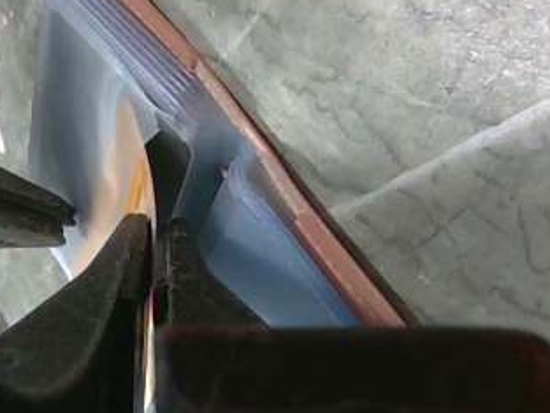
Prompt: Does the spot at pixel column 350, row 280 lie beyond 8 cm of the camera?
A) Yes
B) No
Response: A) Yes

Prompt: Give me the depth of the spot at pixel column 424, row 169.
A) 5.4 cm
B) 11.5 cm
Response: B) 11.5 cm

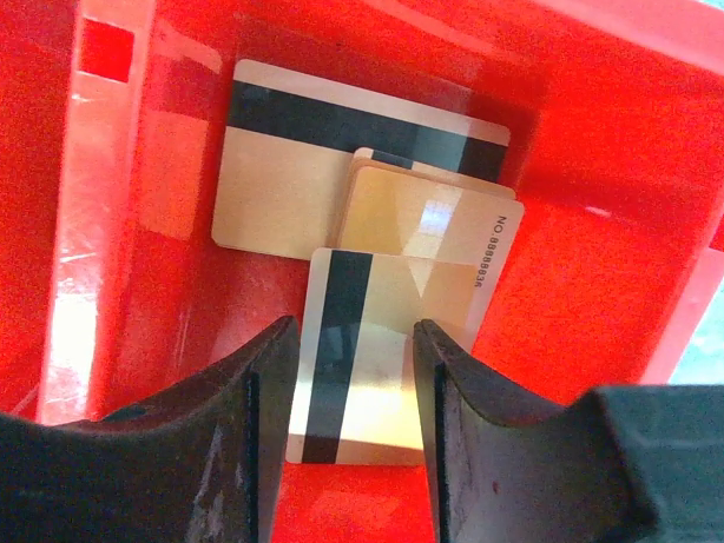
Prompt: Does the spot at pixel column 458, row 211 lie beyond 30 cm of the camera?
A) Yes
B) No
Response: B) No

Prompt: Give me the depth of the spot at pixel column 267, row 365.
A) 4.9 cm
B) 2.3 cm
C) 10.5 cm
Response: C) 10.5 cm

